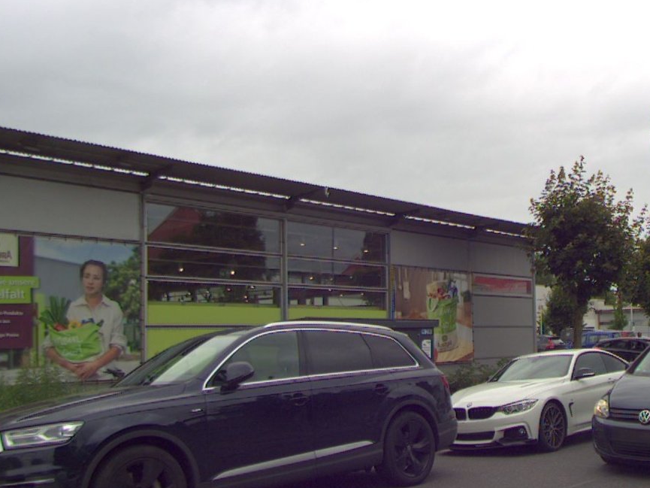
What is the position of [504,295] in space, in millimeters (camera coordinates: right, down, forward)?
(6254, 1681, 25043)

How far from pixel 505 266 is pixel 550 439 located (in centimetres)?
1582

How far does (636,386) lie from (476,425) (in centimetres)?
250

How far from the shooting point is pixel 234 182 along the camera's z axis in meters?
17.6

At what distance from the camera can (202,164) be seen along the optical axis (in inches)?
626

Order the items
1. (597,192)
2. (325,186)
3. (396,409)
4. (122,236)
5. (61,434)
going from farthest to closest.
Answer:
(597,192), (325,186), (122,236), (396,409), (61,434)

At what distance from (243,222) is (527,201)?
29.5 ft

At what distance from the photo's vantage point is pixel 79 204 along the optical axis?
1557 centimetres

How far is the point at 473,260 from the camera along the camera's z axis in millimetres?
24022

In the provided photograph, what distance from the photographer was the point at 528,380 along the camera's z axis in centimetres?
987

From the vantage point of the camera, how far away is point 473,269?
24097mm

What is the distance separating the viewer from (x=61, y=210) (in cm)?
1534

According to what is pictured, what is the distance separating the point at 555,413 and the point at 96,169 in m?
10.2

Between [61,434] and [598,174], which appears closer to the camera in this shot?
[61,434]

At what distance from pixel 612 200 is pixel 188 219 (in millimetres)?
12588

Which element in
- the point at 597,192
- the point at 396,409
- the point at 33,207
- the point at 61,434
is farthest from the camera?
the point at 597,192

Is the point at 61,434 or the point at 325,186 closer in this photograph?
the point at 61,434

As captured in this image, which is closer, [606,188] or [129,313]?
[129,313]

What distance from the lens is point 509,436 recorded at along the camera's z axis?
9370 millimetres

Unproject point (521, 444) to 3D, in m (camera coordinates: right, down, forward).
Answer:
(2.77, 2.72, 10.01)

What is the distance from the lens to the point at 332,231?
78.9 ft

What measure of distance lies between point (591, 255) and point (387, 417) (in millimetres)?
16150

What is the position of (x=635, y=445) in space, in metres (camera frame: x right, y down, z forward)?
(3.37, 2.09, 7.55)
